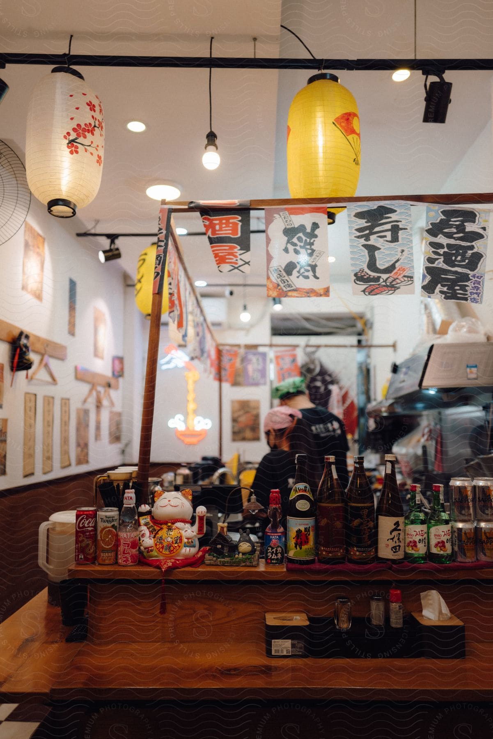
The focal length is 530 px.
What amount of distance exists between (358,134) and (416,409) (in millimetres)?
2374

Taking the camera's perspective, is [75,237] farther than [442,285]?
Yes

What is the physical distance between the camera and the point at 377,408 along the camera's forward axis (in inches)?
188

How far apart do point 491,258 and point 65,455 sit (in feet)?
12.0

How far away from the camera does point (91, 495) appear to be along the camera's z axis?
4.82 meters

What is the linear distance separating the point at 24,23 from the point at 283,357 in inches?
198

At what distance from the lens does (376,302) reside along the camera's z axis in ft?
22.2

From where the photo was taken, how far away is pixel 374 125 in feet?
11.9

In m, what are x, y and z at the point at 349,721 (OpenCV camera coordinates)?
(0.29, 0.99, 1.48)

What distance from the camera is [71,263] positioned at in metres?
4.80

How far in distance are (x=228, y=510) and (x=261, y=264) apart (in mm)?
3937

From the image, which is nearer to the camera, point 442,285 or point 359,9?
point 442,285

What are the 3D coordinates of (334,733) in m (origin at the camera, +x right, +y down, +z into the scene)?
(0.25, 1.03, 1.49)

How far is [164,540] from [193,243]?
13.2 ft

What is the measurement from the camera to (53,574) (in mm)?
1971

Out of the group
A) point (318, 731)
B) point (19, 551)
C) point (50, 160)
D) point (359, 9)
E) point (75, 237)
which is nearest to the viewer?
point (318, 731)

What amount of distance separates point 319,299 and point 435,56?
4793 millimetres

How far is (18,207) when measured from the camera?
3514mm

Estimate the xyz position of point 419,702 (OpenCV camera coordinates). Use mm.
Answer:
(461, 887, 1402)

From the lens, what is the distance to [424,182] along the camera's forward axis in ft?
14.8

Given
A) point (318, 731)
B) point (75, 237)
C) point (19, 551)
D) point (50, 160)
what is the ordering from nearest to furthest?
1. point (318, 731)
2. point (50, 160)
3. point (19, 551)
4. point (75, 237)

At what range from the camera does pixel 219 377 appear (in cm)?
642

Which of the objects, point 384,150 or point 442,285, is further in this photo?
point 384,150
